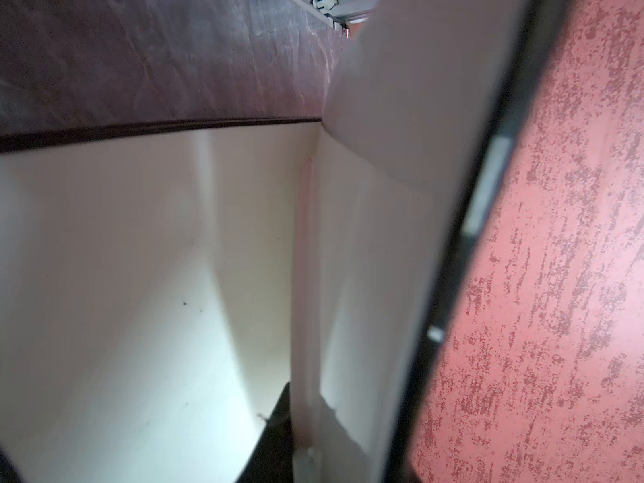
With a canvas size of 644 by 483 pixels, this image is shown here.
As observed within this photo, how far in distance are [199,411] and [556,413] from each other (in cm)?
53.6

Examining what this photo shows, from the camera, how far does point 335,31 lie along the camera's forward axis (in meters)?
0.261

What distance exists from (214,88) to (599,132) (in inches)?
15.08

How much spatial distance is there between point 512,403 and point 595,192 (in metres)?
0.330

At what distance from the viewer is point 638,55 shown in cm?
25.4

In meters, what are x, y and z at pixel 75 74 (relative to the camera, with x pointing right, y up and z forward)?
(-0.076, 0.048, 0.085)

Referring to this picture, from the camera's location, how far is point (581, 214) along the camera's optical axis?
0.314 m

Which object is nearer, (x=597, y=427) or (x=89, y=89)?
(x=89, y=89)

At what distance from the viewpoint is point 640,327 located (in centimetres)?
32.9

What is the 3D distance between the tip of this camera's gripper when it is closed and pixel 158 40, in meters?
0.140

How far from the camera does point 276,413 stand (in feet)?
0.254

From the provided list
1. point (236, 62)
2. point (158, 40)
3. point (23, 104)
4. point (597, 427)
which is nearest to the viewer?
point (23, 104)

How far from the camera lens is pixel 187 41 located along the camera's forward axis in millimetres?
119

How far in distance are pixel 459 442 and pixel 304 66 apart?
0.639m

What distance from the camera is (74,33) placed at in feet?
0.276

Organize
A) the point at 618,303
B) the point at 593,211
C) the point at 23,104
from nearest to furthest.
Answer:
the point at 23,104 < the point at 593,211 < the point at 618,303

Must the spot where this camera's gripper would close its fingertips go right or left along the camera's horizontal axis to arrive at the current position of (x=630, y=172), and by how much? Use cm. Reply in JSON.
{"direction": "right", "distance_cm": 33.1}

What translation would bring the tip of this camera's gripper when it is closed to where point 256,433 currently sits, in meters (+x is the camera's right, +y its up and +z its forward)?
(-0.044, -0.066, 0.084)

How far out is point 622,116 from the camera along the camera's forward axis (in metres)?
0.272

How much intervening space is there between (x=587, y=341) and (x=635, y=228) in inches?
6.02

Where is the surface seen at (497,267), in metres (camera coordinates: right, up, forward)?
(0.245, -0.034, 0.374)

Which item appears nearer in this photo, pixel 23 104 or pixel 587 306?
pixel 23 104

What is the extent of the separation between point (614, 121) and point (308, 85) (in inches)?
12.68

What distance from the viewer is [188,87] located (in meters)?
0.121

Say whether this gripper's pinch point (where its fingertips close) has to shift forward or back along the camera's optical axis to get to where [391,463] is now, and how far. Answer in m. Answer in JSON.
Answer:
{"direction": "back", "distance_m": 0.034}

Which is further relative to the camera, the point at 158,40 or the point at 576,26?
the point at 576,26

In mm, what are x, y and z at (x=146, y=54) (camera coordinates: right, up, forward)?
(-66, 66, 103)
